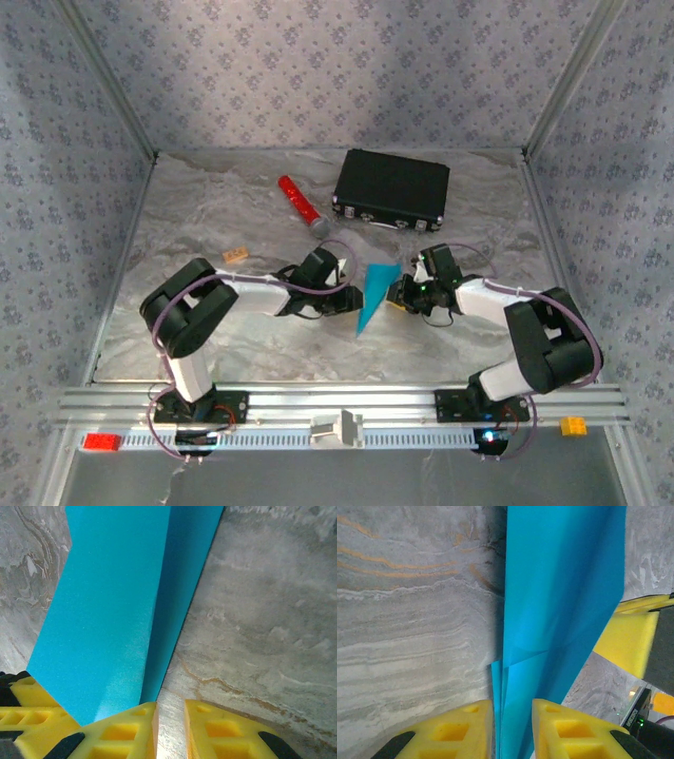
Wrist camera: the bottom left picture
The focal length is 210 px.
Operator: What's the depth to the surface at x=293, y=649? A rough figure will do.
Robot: 0.06 metres
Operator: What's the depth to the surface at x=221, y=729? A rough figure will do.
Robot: 0.07 metres
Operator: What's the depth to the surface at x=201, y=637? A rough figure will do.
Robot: 0.09 metres
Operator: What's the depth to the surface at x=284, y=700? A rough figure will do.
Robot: 0.07 metres
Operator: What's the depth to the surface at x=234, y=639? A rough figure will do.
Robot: 0.08 metres
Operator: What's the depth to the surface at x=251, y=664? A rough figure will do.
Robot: 0.07 metres
